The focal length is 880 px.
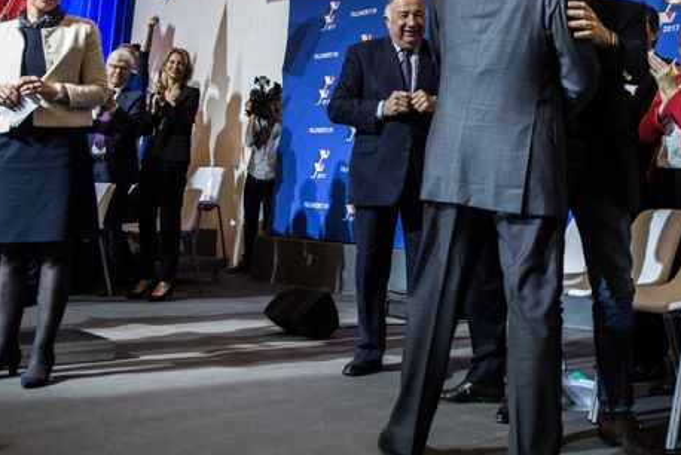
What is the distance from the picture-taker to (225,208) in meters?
9.37

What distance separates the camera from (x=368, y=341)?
3849mm

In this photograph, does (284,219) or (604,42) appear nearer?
(604,42)

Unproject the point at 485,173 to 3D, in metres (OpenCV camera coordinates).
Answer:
(0.37, -0.14, 2.22)

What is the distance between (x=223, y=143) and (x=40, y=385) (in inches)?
254

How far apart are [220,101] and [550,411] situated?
797 centimetres

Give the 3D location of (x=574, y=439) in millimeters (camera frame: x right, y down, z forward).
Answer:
(757, 684, 2858)

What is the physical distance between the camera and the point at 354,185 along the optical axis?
3.88 meters

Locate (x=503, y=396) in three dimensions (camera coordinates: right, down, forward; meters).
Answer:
(0.62, 0.64, 3.36)

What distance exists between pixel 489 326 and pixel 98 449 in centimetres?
163

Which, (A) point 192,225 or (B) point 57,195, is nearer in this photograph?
(B) point 57,195

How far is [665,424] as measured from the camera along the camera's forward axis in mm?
3123

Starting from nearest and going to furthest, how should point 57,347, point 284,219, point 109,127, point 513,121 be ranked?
point 513,121, point 57,347, point 109,127, point 284,219

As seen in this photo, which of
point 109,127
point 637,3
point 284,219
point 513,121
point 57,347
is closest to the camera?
point 513,121

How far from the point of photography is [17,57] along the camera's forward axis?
3.33 meters

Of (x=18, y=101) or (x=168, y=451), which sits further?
(x=18, y=101)

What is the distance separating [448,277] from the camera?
92.8 inches

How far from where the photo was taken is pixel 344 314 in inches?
236

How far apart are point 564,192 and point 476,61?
1.33 feet

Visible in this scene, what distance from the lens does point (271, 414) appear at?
301cm

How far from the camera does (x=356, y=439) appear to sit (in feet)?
8.92

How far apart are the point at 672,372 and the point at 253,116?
5.60 metres

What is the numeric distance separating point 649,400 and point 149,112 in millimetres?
4234
